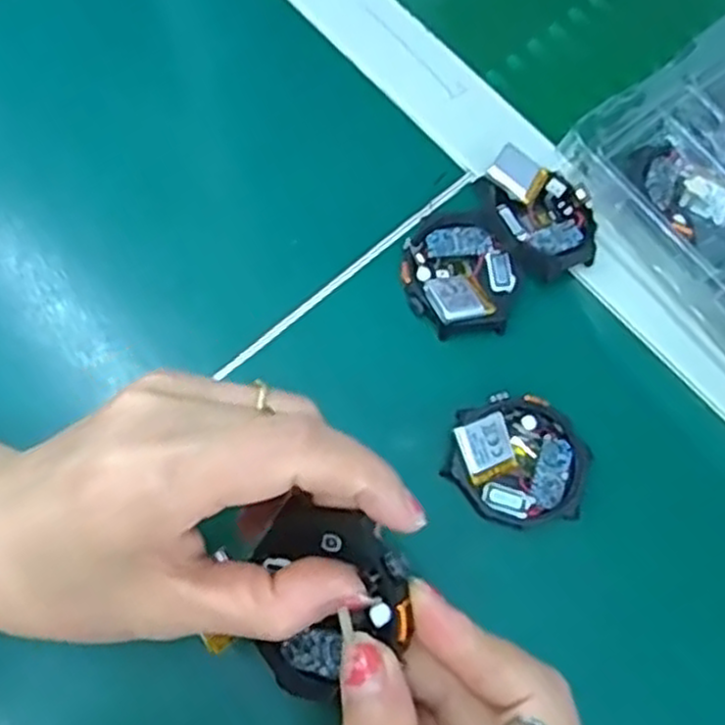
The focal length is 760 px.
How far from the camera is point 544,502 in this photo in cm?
28.9

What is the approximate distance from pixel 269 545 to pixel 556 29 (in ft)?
0.981

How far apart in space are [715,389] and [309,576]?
20.5cm

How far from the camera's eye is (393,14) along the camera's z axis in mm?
370

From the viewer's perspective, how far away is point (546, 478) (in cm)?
29.2

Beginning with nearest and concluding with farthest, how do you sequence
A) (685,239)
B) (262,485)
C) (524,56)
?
(262,485) → (685,239) → (524,56)

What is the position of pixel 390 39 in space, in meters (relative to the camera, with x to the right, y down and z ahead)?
(0.013, -0.153, 0.361)

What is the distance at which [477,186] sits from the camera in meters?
0.327

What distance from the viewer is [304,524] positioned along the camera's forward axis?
0.687 feet

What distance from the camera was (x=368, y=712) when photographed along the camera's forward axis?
0.181 m

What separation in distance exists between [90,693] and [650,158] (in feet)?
1.034

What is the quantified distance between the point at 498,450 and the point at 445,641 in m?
0.110

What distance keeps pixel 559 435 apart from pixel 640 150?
0.442 ft

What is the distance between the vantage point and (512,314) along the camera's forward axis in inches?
12.54

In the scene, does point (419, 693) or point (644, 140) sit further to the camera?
point (644, 140)

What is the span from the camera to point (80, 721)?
28.1 cm

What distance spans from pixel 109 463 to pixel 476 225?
7.93 inches

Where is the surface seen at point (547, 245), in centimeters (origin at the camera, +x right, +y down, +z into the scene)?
(7.6, -4.8, 31.3)

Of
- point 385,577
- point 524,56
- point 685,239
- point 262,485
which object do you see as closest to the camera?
point 262,485

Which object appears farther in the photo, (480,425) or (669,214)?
(669,214)

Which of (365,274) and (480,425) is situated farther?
(365,274)

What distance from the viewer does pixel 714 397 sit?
31.5 cm

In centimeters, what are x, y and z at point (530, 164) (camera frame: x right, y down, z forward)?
(7.1, -8.3, 32.1)
